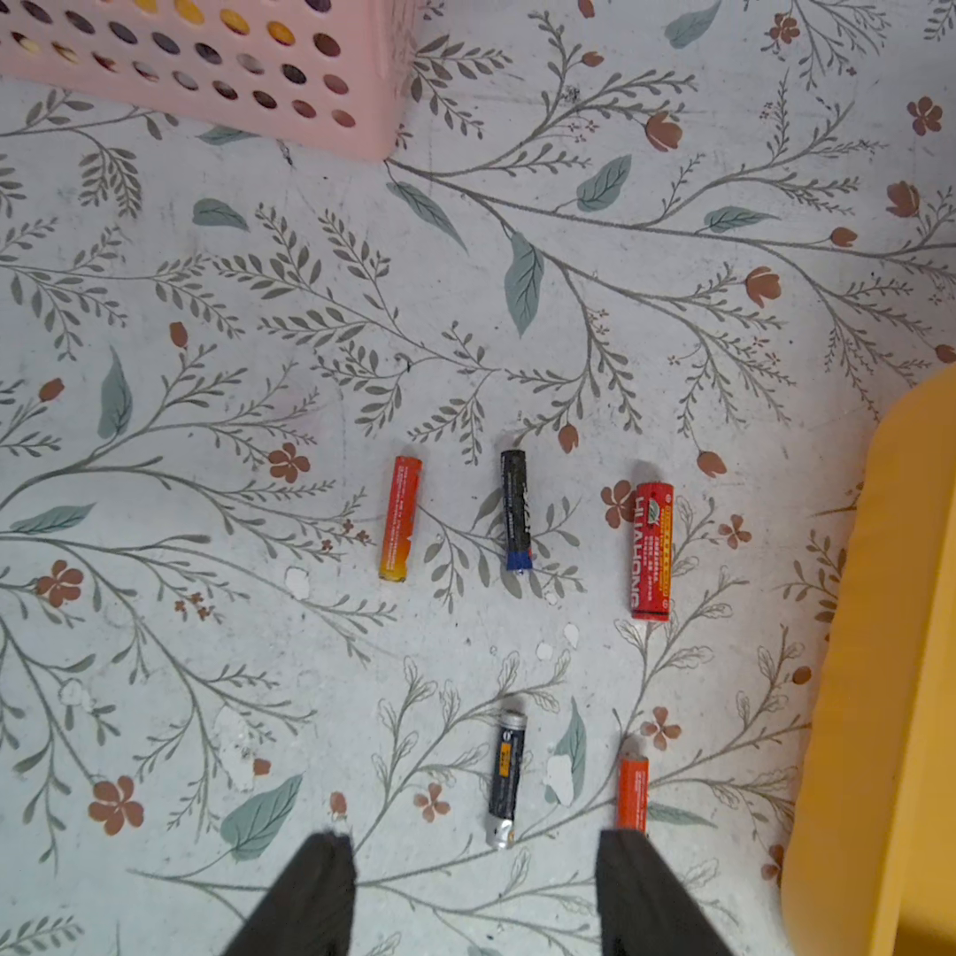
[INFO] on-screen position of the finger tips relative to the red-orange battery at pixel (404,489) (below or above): below
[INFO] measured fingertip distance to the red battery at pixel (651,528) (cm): 14.6
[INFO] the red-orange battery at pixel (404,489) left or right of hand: left
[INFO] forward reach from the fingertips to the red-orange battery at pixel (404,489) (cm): 13.8
